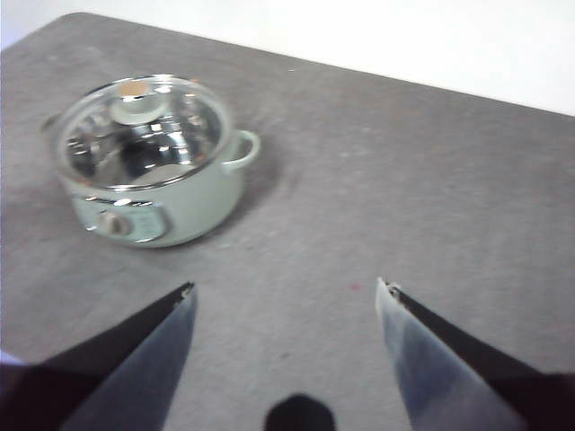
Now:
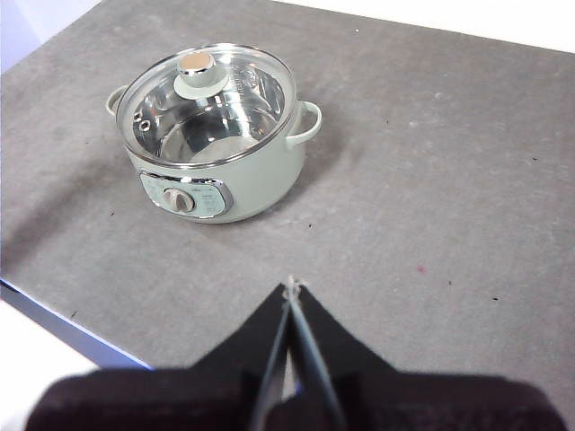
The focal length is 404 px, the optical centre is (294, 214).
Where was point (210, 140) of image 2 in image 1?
[147, 167]
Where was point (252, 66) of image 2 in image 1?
[189, 97]
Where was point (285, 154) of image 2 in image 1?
[223, 179]
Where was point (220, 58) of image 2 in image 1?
[158, 88]
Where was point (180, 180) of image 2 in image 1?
[116, 202]
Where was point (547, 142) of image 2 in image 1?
[461, 171]
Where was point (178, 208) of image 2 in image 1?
[114, 231]
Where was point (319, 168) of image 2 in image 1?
[258, 194]
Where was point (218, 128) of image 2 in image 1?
[155, 156]
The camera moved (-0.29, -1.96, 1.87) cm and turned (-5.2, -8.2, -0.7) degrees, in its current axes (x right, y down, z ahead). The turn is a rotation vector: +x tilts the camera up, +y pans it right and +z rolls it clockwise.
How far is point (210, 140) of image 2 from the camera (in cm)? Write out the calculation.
In image 1: (147, 167)
Lens distortion: small
With the camera's turn undone = (147, 167) rotated by (5.2, 8.2, 0.7) degrees = (209, 131)
Shift in y = 131 - 140 = -9 px, too small to triangulate
Depth by eye ≈ 63.6 cm
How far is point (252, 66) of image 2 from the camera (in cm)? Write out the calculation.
In image 1: (189, 97)
Lens distortion: small
With the camera's turn undone = (189, 97) rotated by (5.2, 8.2, 0.7) degrees = (248, 59)
Shift in y = 59 - 66 = -7 px, too small to triangulate
Depth by eye ≈ 55.7 cm
